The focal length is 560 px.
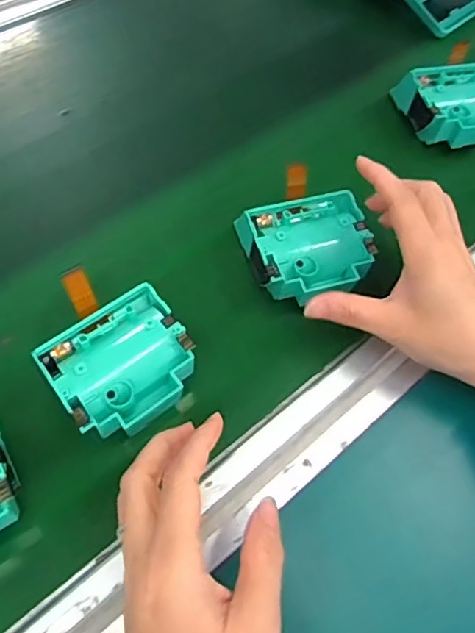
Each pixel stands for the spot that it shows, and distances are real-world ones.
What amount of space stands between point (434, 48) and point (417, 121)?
0.147 m

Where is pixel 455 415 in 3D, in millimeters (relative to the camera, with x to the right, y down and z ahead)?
(131, 57, 353)

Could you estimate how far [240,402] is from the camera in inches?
13.58

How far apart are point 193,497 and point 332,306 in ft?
0.415

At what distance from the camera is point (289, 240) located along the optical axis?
347 mm

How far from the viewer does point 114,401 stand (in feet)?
0.992

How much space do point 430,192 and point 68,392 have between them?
0.756 feet

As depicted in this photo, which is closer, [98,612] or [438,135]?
[98,612]

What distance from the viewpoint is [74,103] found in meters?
0.806

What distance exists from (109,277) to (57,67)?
57.0cm

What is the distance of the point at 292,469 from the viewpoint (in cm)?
32.6

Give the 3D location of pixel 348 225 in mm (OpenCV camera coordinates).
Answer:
(70, -60, 355)

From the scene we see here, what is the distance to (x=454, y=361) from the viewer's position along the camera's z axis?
310 millimetres

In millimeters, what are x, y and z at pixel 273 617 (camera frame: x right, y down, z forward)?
(14, 118, 245)

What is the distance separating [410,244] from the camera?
31.0 centimetres

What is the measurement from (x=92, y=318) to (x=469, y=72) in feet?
1.148

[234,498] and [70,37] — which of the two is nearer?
[234,498]

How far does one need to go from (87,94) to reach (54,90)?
0.049 meters

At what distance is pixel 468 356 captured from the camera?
1.007 feet

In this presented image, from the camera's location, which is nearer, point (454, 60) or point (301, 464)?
point (301, 464)

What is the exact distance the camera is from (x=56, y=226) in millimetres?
900

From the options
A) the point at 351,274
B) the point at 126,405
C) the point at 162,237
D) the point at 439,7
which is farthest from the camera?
the point at 439,7

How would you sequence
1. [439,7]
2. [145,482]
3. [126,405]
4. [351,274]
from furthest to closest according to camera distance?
[439,7] > [351,274] > [126,405] > [145,482]
